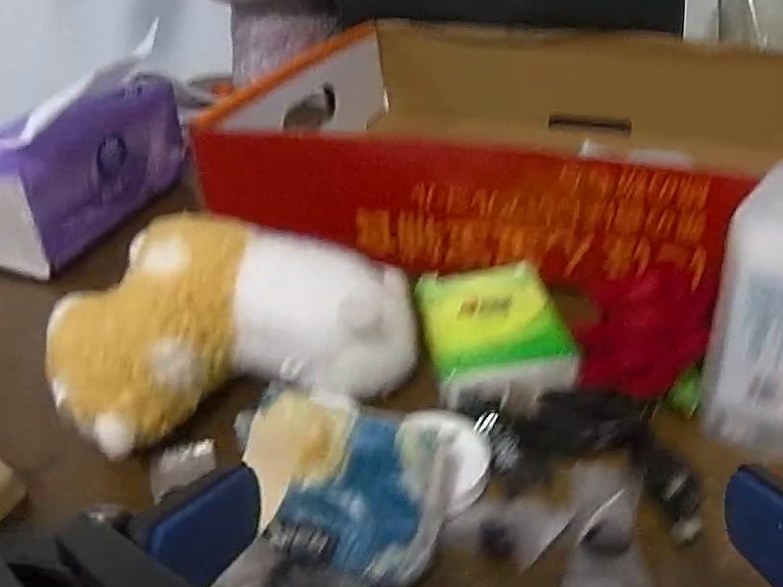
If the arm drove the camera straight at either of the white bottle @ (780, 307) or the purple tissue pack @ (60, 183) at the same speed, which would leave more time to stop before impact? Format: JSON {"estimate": "the purple tissue pack"}
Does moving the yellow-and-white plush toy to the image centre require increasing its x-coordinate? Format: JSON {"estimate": "yes"}
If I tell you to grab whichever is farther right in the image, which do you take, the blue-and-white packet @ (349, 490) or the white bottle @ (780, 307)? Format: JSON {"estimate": "the white bottle"}
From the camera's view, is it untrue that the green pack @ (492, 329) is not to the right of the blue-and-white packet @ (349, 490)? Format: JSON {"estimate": "yes"}
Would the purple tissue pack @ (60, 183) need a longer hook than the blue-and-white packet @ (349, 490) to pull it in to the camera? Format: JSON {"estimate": "yes"}
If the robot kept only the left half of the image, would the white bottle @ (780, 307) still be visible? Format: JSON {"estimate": "no"}
